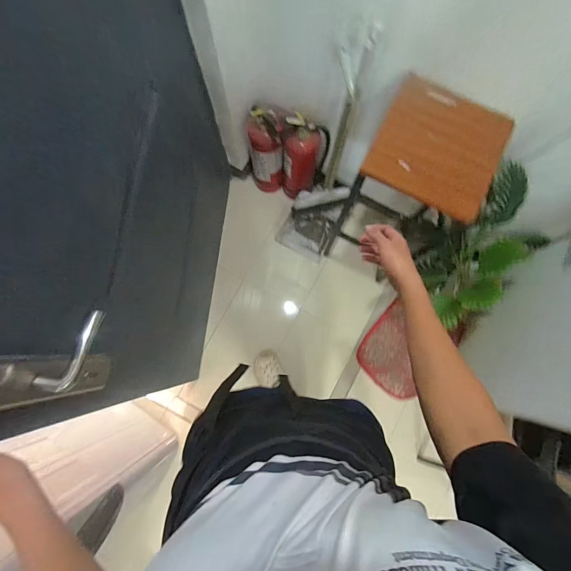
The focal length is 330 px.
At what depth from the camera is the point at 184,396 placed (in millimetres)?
1407

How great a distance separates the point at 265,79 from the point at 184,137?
0.352 metres

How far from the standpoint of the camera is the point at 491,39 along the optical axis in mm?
791

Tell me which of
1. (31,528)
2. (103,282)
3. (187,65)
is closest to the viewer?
(31,528)

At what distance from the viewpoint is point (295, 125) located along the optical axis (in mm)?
1168

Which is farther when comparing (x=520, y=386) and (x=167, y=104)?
(x=520, y=386)

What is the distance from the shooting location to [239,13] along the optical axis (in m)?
0.917

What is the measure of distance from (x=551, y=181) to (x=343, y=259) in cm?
75.1

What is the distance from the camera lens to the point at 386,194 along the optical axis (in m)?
1.491

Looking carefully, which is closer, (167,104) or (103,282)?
(103,282)

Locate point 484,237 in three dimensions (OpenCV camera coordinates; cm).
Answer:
(65.1, -15.6, 109.6)

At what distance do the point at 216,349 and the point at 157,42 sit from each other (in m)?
1.080

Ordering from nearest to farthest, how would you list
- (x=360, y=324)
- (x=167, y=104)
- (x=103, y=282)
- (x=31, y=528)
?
(x=31, y=528)
(x=103, y=282)
(x=167, y=104)
(x=360, y=324)

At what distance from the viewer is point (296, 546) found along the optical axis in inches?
8.43

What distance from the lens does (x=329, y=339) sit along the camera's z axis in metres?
1.490

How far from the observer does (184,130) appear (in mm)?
969

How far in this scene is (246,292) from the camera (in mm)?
1526

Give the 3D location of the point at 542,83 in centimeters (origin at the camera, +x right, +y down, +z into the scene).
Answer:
(57.5, -45.1, 76.5)

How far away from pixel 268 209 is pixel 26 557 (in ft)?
4.584

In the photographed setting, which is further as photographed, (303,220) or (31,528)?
(303,220)

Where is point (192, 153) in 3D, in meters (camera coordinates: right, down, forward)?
(-0.293, -0.414, 1.064)

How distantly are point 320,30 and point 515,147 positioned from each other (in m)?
0.613

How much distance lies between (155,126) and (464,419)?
2.738 feet
